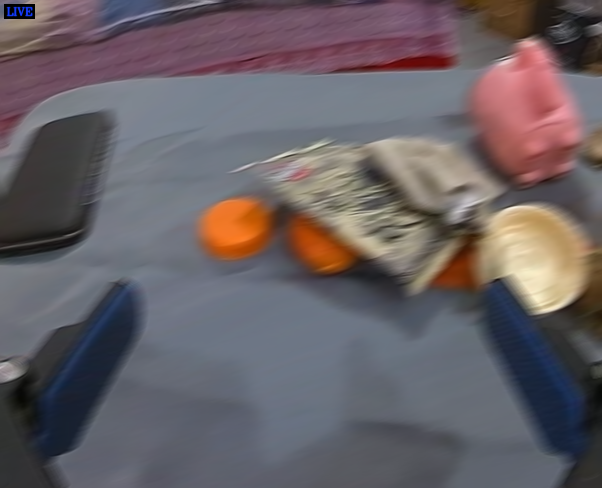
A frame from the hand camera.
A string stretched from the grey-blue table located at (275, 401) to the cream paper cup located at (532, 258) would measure 14.7 cm.
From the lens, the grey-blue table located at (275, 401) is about 17.3 cm away.
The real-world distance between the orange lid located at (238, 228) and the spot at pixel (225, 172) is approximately 6.9 cm.
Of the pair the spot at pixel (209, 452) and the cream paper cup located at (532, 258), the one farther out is the cream paper cup located at (532, 258).
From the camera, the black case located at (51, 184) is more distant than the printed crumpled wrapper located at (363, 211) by 4.5 cm.
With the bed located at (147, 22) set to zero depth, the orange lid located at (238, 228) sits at -62.4 cm.
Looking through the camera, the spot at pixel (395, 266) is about 19.0 cm away.
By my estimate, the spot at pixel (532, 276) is 19.6 cm from the camera.
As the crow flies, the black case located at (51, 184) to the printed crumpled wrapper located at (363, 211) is 21.9 cm.
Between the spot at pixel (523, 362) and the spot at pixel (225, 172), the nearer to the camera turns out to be the spot at pixel (523, 362).
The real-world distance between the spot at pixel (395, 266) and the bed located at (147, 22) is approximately 95.4 cm.
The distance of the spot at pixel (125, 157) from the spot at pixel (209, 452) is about 23.5 cm.
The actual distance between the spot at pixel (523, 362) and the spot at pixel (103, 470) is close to 16.2 cm.
